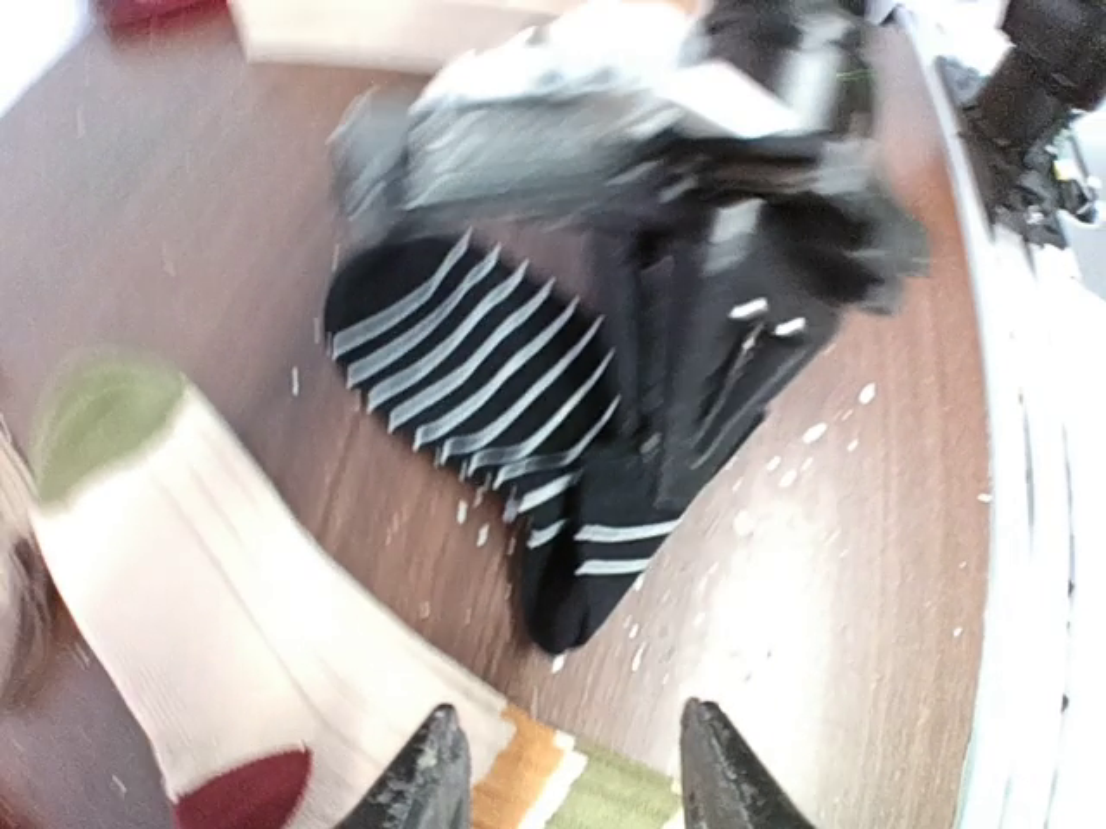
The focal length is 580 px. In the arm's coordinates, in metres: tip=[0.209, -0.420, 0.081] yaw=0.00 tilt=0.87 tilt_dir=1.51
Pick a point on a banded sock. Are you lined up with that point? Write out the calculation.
Banded sock: pixel (273, 686)
Where the gripper would land if lowered vertically: (558, 709)
Gap right in the picture ≈ -0.082 m
Gap up in the picture ≈ 0.001 m
Picture right, in the arm's axes = (cos(yaw), sin(yaw)) = (cos(0.00), sin(0.00)) = (1.000, 0.000)
Picture up, in the arm's axes = (-sin(yaw), cos(yaw)) = (0.000, 1.000)
Move = gap right × picture right + gap up × picture up = -0.082 × (1.000, 0.000) + 0.001 × (0.000, 1.000) = (-0.082, 0.001) m
New position = tip + move = (0.209, -0.420) + (-0.082, 0.001) = (0.127, -0.419) m
Distance to move = √((-0.082)² + 0.001²) = 0.082 m
Lined up (within 0.02 m)? 0.082 ≥ 0.02, so no
